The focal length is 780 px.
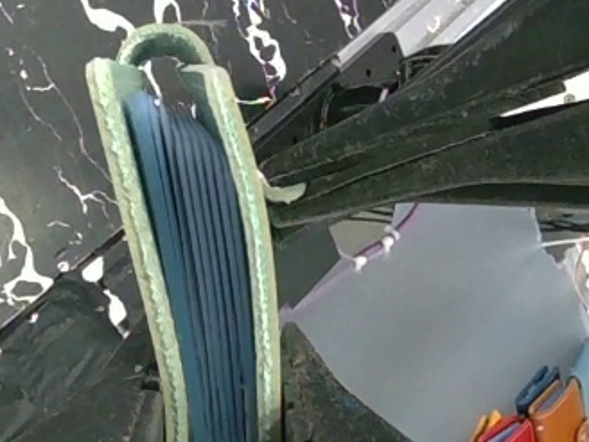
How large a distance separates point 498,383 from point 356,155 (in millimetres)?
687

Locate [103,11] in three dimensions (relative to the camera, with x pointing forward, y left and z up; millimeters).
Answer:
(442, 111, 121)

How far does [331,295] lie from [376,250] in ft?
0.205

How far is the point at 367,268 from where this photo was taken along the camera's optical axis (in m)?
0.623

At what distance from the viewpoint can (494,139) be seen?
0.126m

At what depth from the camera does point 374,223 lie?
2.051 feet

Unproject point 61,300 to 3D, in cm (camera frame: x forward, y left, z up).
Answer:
(42.4, 13.0, -4.5)

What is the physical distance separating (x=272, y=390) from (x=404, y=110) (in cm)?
5.6

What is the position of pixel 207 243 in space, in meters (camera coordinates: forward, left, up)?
(0.102, 0.012, -0.003)

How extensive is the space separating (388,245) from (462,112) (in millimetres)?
516

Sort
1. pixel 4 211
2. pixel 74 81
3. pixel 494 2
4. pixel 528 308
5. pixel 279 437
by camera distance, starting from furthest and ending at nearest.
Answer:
pixel 528 308 > pixel 494 2 > pixel 74 81 > pixel 4 211 > pixel 279 437

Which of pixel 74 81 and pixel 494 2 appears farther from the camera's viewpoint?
pixel 494 2

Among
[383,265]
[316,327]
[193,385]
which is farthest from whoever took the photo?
[383,265]

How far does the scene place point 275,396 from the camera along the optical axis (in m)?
0.102

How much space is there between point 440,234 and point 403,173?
574 millimetres

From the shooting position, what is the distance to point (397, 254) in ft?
2.141

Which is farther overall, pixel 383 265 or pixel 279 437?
pixel 383 265

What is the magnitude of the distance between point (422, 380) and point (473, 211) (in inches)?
6.54

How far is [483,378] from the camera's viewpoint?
2.490ft

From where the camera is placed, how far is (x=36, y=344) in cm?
41.3

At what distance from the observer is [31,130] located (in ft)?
1.341

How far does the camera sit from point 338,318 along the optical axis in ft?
1.965

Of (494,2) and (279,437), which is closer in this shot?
(279,437)
